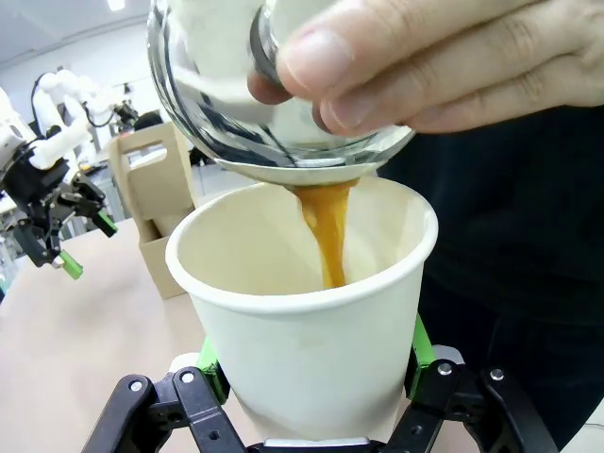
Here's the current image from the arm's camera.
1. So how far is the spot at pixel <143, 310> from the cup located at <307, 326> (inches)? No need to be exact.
The distance is about 17 in.
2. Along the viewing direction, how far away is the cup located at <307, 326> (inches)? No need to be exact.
3 in from the camera.
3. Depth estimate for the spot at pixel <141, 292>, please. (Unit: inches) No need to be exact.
Roughly 19 in from the viewpoint.
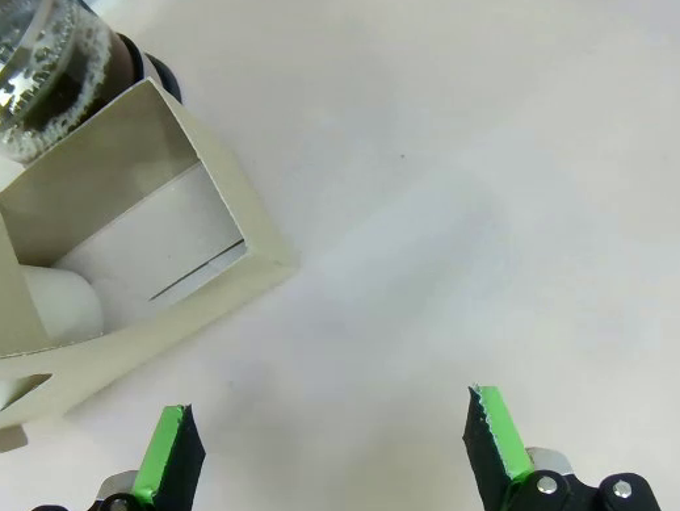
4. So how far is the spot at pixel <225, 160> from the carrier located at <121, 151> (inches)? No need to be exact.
The distance is about 2 in.
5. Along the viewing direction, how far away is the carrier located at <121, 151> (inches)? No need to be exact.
8 in from the camera.
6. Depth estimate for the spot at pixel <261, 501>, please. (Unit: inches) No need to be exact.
Roughly 9 in from the viewpoint.
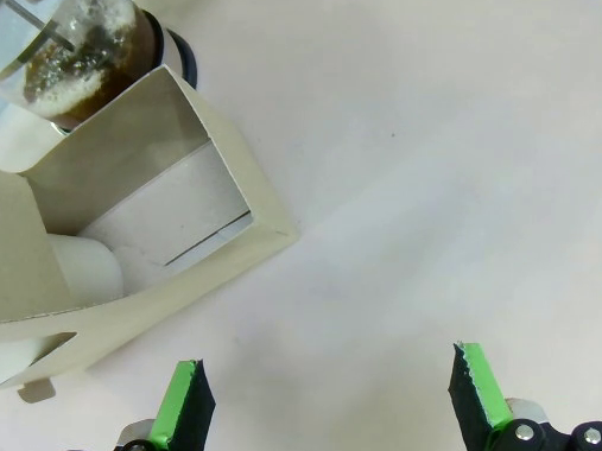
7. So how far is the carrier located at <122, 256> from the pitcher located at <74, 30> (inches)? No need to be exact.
The distance is about 6 in.
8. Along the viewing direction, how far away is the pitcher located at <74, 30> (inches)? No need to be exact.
7 in from the camera.
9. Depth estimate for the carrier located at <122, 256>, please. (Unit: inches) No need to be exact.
Roughly 10 in from the viewpoint.
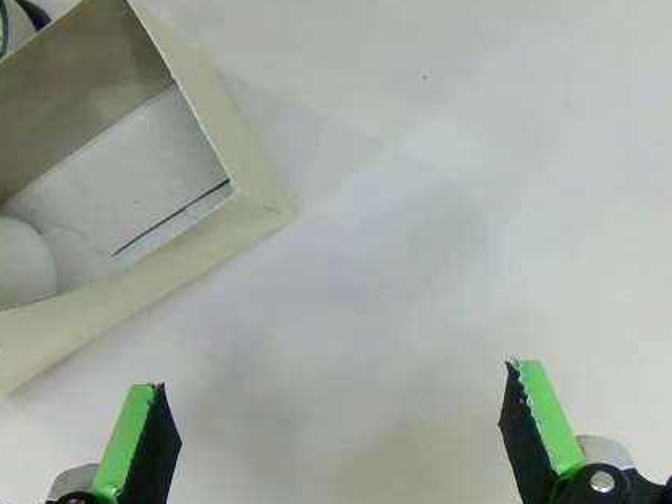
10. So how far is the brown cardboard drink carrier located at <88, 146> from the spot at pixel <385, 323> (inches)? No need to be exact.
The distance is about 6 in.
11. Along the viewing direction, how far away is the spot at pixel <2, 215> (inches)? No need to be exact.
10 in from the camera.
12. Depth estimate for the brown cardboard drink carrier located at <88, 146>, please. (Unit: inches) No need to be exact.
Roughly 10 in from the viewpoint.
